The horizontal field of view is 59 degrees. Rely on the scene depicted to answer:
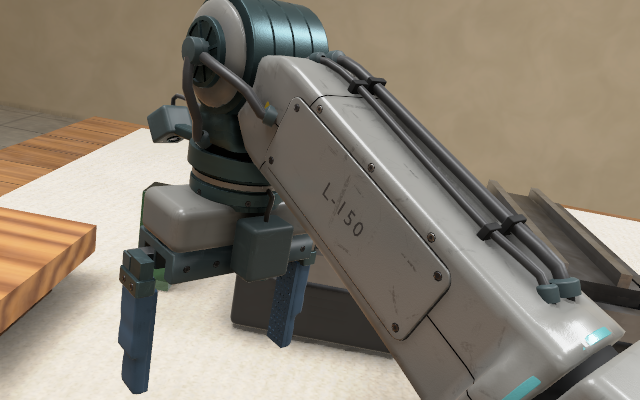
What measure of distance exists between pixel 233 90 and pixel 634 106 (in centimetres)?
500.6

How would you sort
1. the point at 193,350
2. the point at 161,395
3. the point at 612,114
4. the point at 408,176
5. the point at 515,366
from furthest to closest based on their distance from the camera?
the point at 612,114 → the point at 193,350 → the point at 161,395 → the point at 408,176 → the point at 515,366

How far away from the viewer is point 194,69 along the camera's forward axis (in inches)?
12.82

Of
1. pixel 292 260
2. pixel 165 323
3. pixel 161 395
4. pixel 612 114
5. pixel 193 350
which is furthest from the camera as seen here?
pixel 612 114

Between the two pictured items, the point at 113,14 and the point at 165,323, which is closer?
the point at 165,323

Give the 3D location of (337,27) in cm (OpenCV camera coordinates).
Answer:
(14.0, -138.2, 450.5)

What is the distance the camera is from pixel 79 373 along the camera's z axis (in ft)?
2.07

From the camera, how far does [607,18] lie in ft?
14.29

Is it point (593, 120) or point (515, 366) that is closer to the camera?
point (515, 366)

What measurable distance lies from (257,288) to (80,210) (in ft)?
1.61

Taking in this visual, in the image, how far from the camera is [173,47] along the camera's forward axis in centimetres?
463.6

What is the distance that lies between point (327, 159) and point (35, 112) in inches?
206.54

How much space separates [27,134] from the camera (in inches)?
164.97

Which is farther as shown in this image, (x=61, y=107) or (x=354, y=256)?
(x=61, y=107)

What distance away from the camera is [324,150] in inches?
10.58

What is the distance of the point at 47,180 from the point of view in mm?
1177

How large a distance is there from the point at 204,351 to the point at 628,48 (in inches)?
185.46

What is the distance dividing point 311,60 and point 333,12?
440.8cm

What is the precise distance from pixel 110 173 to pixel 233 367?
29.70 inches

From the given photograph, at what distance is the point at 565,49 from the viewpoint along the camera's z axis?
4.44 metres

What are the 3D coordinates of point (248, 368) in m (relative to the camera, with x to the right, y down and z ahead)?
(-0.088, 0.208, 0.694)

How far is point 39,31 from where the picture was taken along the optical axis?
15.312ft

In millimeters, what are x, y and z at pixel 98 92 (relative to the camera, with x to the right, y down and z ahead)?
(-1886, -915, 4790)
